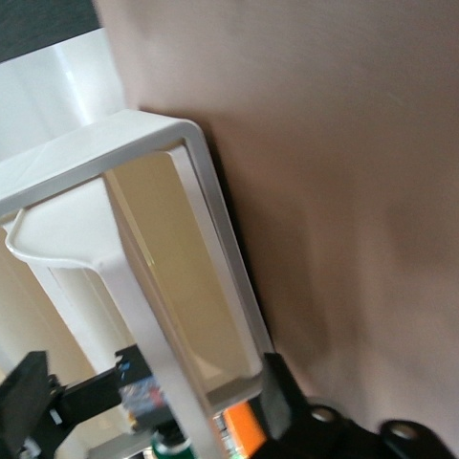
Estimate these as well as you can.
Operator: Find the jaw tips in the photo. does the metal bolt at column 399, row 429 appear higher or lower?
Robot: In the photo, the metal bolt at column 399, row 429 appears lower than the jaw tips.
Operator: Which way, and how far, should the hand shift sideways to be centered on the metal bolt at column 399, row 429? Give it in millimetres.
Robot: Probably 68 mm to the right.
